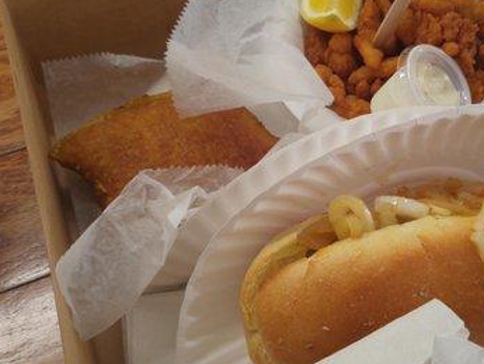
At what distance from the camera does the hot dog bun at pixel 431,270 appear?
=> about 47.1 centimetres
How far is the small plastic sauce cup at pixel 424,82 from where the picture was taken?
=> about 55.6 centimetres
